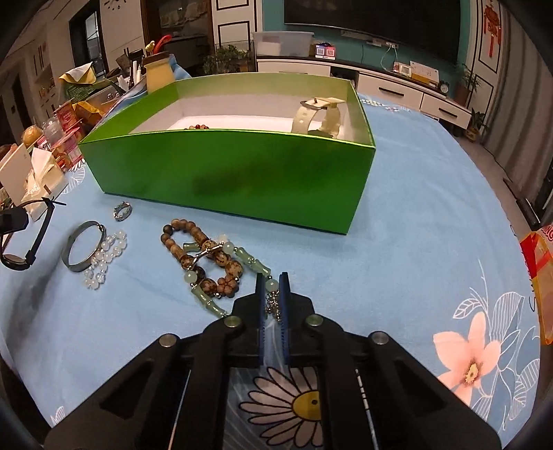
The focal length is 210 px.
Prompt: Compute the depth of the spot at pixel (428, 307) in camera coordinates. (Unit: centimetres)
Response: approx. 11.1 cm

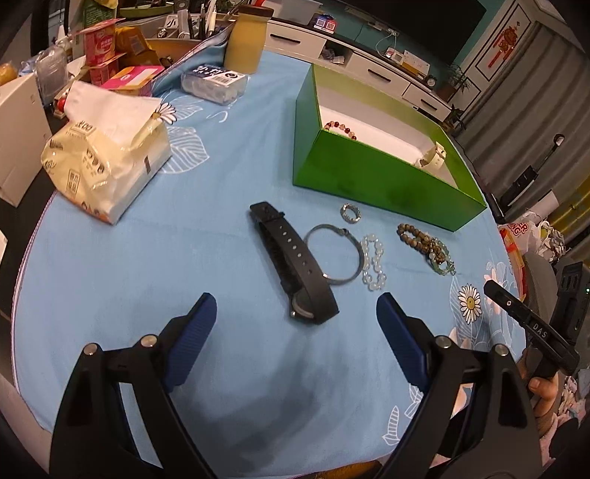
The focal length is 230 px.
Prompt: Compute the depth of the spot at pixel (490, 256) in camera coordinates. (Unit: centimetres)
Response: approx. 32.6 cm

